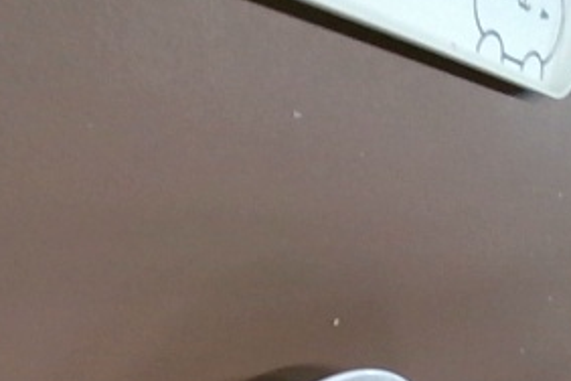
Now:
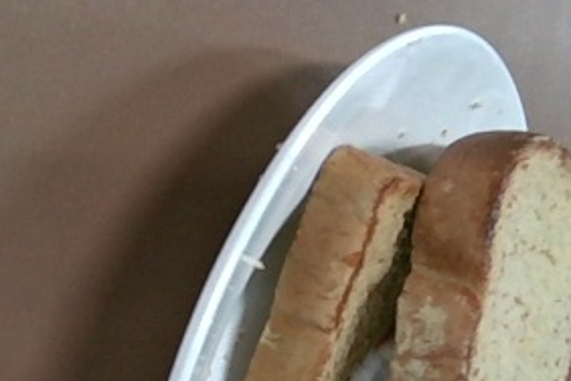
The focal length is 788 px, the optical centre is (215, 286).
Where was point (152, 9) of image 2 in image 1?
out of view
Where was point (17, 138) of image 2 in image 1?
out of view
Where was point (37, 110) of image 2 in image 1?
out of view
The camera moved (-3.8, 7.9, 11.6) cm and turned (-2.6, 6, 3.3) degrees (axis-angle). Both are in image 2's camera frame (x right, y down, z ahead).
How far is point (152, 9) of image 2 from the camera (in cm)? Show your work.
Match in image 1: out of view, so can't triangulate
Depth by eye ≈ 15.1 cm
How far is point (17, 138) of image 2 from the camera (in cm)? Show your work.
Match in image 1: out of view, so can't triangulate
Depth by eye ≈ 13.1 cm
